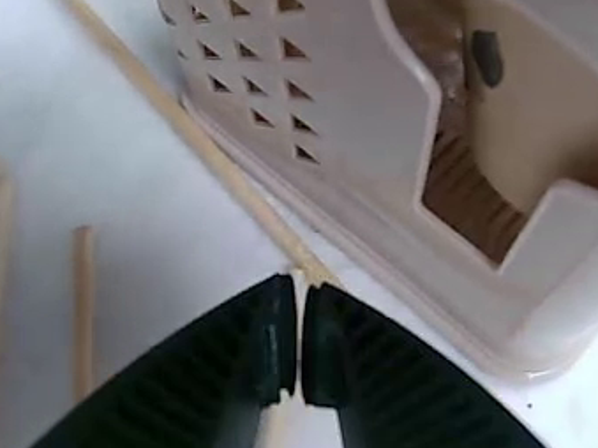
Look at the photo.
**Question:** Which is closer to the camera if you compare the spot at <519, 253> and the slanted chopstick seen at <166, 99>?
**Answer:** the spot at <519, 253>

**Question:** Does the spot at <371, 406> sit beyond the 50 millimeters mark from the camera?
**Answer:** yes

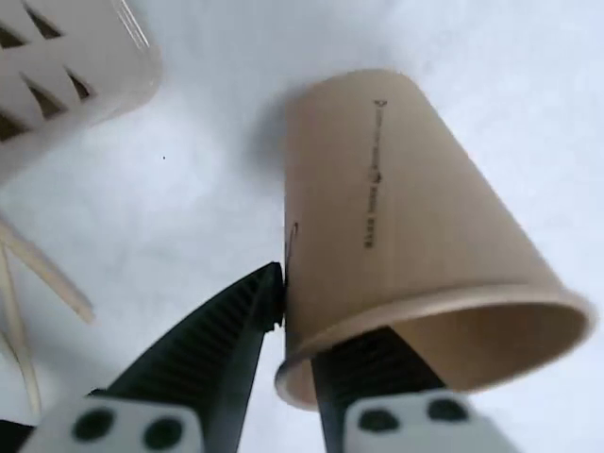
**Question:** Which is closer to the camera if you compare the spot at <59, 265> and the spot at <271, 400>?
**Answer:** the spot at <59, 265>

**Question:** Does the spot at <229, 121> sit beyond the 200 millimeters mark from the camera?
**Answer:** no

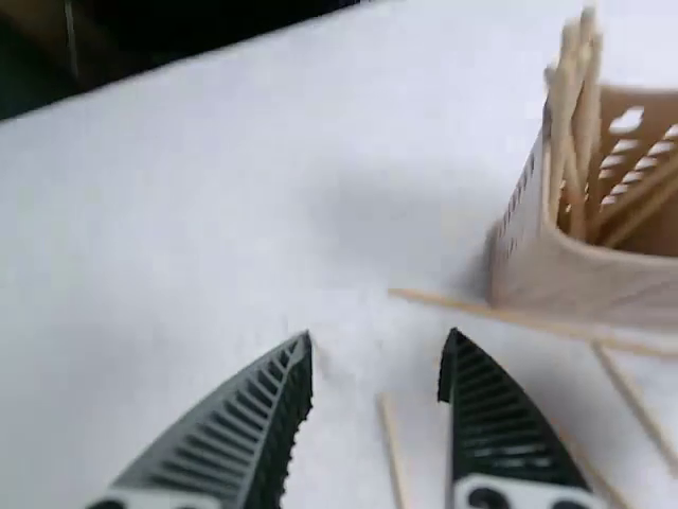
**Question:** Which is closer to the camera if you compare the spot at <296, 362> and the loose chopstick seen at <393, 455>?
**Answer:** the spot at <296, 362>

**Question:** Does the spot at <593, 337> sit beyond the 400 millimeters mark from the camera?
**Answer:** no

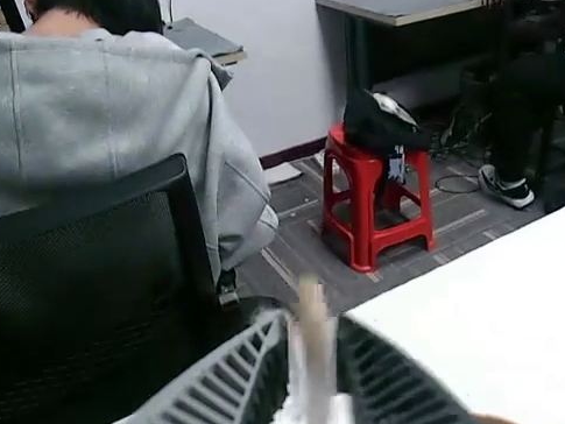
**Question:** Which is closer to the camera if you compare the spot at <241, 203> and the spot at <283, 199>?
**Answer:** the spot at <241, 203>

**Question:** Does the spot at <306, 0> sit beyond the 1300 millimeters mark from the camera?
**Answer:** yes

